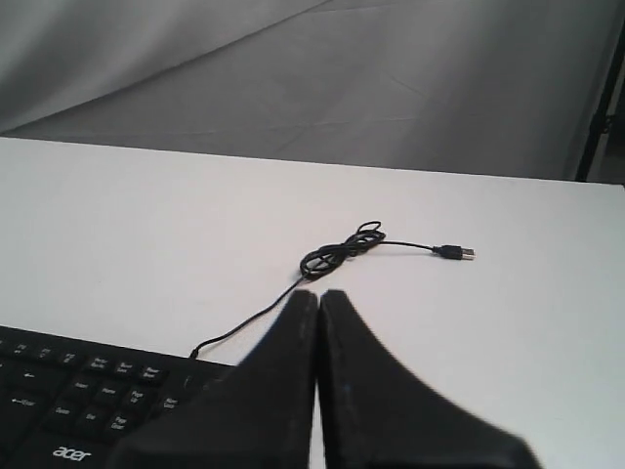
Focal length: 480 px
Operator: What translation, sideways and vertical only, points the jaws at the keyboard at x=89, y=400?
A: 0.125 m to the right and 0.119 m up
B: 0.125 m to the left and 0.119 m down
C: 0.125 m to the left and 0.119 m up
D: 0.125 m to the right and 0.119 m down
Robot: B
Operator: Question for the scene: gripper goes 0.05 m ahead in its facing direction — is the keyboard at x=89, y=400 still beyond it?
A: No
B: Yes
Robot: B
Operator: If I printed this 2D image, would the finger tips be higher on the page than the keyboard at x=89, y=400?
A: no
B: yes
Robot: B
